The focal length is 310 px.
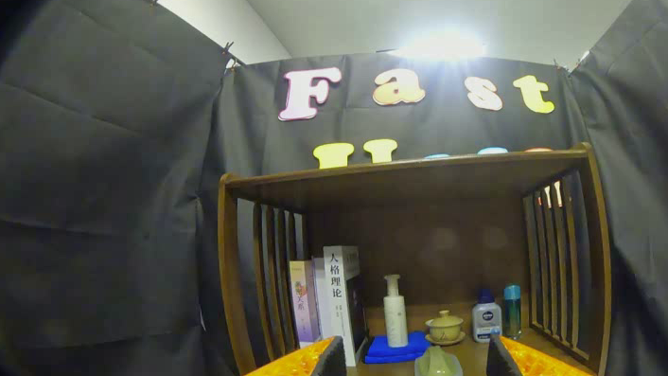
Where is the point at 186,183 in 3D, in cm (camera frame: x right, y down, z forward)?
(-57.8, -3.5, 110.9)

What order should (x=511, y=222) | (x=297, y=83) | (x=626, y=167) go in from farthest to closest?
(x=297, y=83) → (x=626, y=167) → (x=511, y=222)

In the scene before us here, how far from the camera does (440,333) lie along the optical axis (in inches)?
21.38

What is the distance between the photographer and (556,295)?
0.438m

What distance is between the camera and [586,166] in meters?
0.336

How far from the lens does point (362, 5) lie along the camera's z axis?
211.1 cm

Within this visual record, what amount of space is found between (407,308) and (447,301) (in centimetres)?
9.7

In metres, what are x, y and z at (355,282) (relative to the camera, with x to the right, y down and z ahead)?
(0.038, 0.223, 0.614)

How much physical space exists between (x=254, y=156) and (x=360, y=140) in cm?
42.6

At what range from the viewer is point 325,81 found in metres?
1.303

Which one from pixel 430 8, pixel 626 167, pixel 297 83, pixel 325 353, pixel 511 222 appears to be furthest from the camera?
pixel 430 8

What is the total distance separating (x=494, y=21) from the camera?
6.404ft

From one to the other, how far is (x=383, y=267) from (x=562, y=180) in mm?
461

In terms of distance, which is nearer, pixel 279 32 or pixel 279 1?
pixel 279 1

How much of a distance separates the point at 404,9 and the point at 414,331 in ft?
8.324

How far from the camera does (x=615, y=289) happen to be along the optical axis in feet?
2.423

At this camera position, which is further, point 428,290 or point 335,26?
point 335,26

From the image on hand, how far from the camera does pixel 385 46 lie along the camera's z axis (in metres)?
2.561

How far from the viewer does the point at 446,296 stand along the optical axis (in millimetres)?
646

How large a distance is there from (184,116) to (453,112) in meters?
1.121

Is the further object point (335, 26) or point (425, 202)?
point (335, 26)

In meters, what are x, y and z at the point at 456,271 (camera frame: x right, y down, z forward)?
(0.280, 0.224, 0.658)

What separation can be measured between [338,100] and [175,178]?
2.411ft
